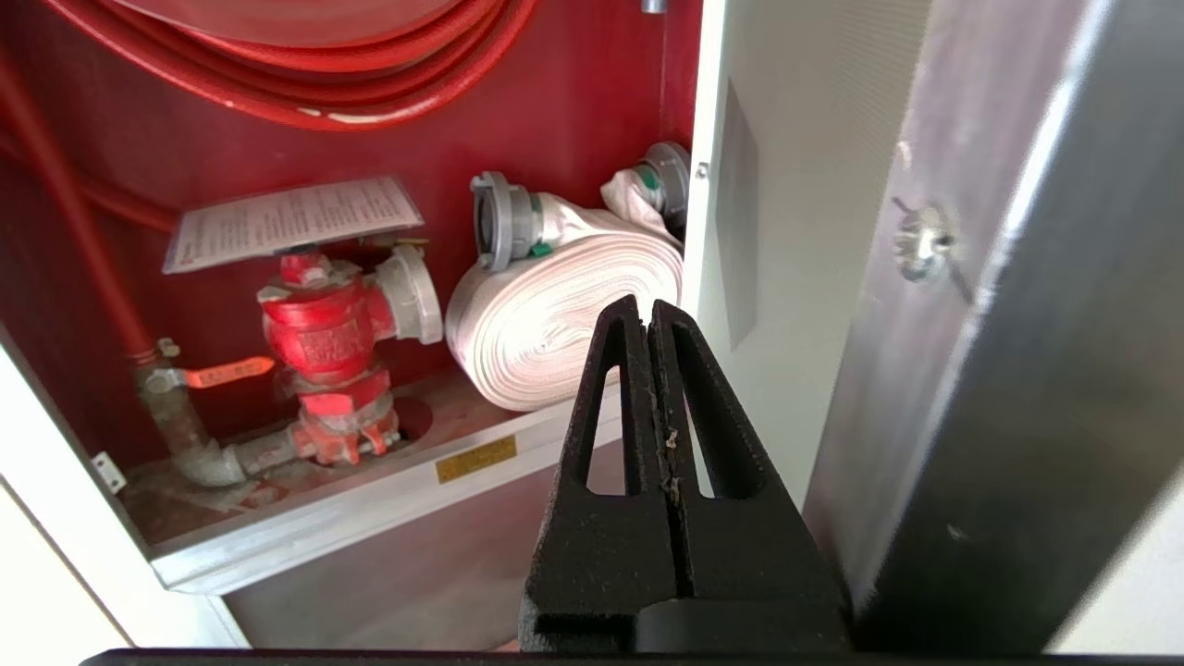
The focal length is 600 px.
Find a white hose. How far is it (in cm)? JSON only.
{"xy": [524, 311], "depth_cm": 68.9}
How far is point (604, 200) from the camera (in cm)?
78.6
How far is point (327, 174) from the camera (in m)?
0.63
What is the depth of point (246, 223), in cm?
54.0
